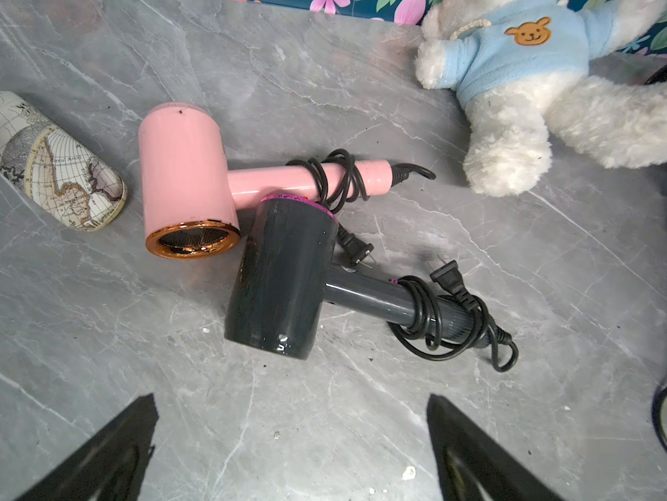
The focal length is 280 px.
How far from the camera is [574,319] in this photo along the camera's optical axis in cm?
34.3

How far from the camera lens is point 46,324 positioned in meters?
0.20

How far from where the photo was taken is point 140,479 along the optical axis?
78mm

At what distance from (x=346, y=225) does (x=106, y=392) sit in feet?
0.85

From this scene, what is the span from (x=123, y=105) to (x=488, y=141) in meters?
0.38

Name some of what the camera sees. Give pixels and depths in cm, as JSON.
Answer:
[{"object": "pink dryer", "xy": [186, 173], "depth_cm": 20.4}]

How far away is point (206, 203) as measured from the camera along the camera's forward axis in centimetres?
20.4

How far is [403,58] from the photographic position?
40.4cm

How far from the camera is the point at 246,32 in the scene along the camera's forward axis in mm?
351

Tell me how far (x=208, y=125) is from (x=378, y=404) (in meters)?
0.28

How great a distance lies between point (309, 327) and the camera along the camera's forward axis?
0.687 feet

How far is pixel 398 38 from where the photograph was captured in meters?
0.41

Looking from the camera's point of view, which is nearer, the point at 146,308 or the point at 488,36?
the point at 146,308

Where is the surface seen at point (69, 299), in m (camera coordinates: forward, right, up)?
(0.215, -0.230, -0.041)

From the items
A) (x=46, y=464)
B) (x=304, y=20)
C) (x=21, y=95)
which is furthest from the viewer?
(x=304, y=20)

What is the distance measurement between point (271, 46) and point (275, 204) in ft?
0.84

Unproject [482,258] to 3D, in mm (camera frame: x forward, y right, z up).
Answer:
(337, 162, -8)

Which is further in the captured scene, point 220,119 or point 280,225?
point 220,119
